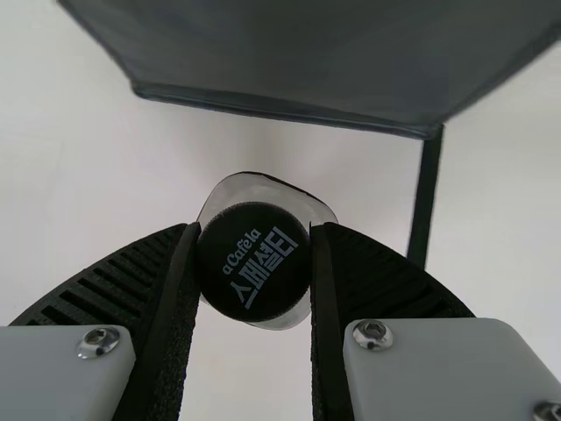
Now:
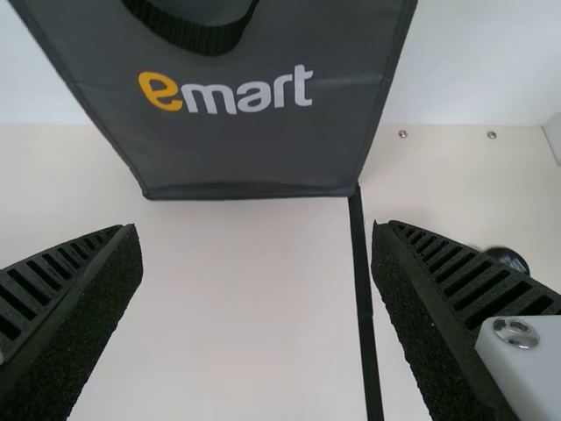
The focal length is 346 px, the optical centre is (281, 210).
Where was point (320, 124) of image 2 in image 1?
[437, 34]
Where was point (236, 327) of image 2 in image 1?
hidden
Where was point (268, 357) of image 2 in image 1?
[275, 340]
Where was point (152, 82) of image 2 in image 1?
out of view
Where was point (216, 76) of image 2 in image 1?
out of view
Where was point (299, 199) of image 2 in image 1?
[353, 131]
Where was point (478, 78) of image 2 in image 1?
out of view
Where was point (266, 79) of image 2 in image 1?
out of view
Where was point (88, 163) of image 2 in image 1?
[56, 25]
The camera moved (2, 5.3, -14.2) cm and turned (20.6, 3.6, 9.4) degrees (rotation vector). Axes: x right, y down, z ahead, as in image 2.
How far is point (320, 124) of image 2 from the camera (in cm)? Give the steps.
Same point in image 1: (437, 34)
Lens distortion: small
Corrected for the turn = (437, 34) rotated by (-20.6, -3.6, -9.4) degrees = (379, 155)
Parallax in x = 379 − 320 = 59 px
Pixels from centre = 379 − 281 = 98 px
Depth = (focal length × move right − pixels from centre × move ahead) ÷ parallax = (346 × 2 − 98 × (-14.2)) ÷ 59 = (692 − (-1391.6)) ÷ 59 = 2083.6 ÷ 59 = 35.3 cm
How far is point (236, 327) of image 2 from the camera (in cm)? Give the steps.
Same point in image 1: hidden, so can't triangulate
Estimated depth ≈ 40.7 cm
